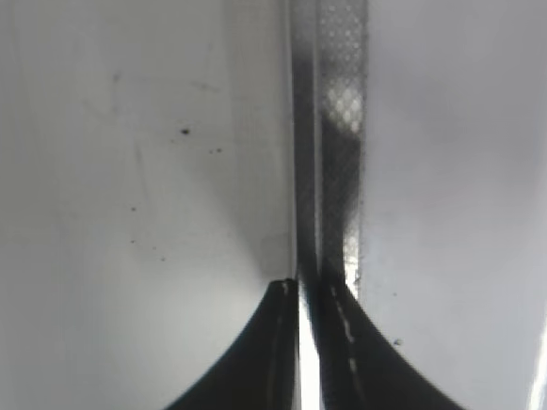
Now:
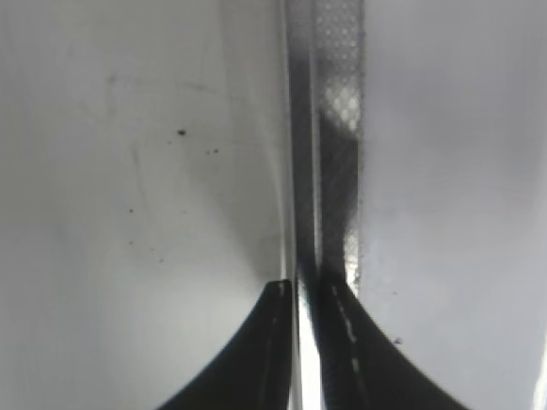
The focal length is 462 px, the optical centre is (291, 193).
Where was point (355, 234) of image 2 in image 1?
[356, 235]
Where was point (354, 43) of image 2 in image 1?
[357, 45]
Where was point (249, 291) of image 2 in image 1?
[251, 290]
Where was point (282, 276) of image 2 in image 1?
[285, 276]
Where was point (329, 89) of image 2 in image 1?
[331, 91]
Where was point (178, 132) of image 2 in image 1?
[181, 131]
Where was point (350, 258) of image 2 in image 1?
[351, 259]
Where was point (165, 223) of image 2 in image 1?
[166, 222]
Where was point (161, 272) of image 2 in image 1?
[162, 271]
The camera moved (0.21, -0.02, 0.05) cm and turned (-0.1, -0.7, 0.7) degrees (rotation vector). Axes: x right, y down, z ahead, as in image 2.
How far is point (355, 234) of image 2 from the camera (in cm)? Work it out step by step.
Same point in image 1: (356, 235)
Lens distortion: small
Without the rotation = (356, 235) rotated by (0.1, 0.7, -0.7) degrees = (362, 233)
Parallax in x = 362 - 355 = 7 px, too small to triangulate
Depth by eye ≈ 12.3 cm
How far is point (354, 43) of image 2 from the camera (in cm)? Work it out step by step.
Same point in image 1: (357, 45)
Lens distortion: small
Without the rotation = (357, 45) rotated by (0.1, 0.7, -0.7) degrees = (361, 43)
Parallax in x = 361 - 354 = 7 px, too small to triangulate
Depth by eye ≈ 10.6 cm
